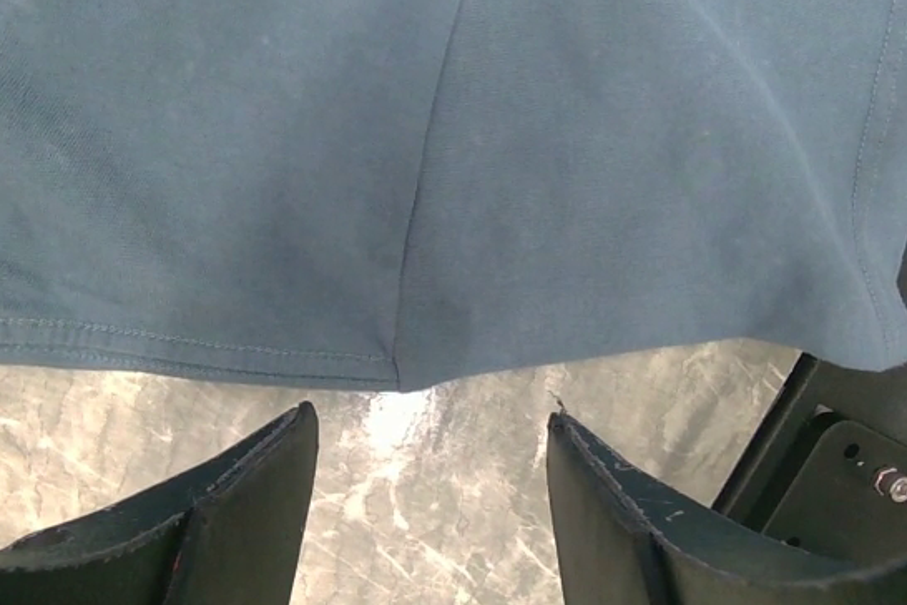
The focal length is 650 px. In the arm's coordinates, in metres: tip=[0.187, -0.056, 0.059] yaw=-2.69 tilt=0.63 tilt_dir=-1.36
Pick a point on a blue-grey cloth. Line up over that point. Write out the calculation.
Blue-grey cloth: at (323, 167)
Spot straight below the gripper: (408, 358)
Gap right in the image ≈ -0.023 m
Gap up in the image ≈ 0.057 m
Image right, in the arm's axes = (cos(yaw), sin(yaw)) = (cos(-2.69), sin(-2.69)) = (-0.900, -0.436)
Image up, in the arm's axes = (-sin(yaw), cos(yaw)) = (0.436, -0.900)
Move = gap right × image right + gap up × image up = -0.023 × (-0.900, -0.436) + 0.057 × (0.436, -0.900) = (0.046, -0.041) m
Goal = tip + move = (0.187, -0.056) + (0.046, -0.041) = (0.233, -0.097) m
Length of the move = √(0.046² + (-0.041)²) = 0.062 m
Lined up to begin with (within 0.02 m)? 0.062 ≥ 0.02, so no
